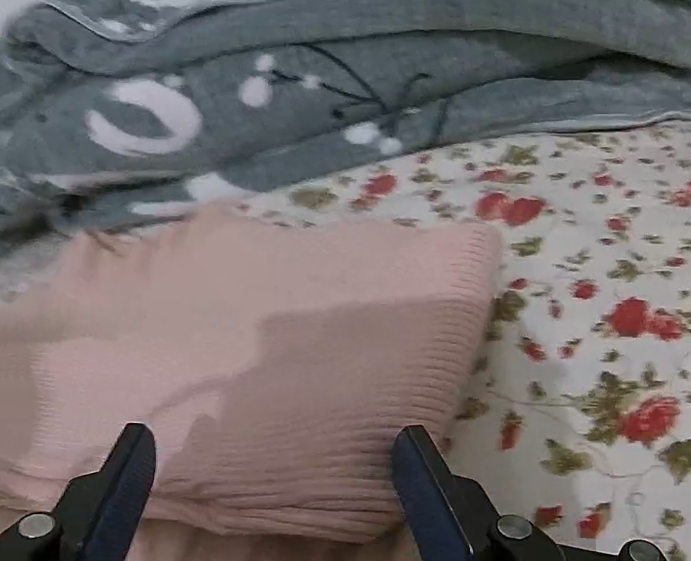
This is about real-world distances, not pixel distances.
Q: Checking: how far is point 261,69 from point 552,378?
A: 0.269 m.
Q: How far would I have to move to get from point 0,1 to point 631,314 in a straight line?
A: 0.898 m.
Q: Please identify which of point 552,378 and point 0,1 is nearest the camera.
A: Point 552,378.
Q: What's the spatial distance between point 74,447 and point 468,77?
A: 0.314 m.
Q: point 468,77 or point 209,366 nearer to camera
A: Point 209,366.
Q: What depth does the camera see point 261,69 at?
A: 0.305 m.
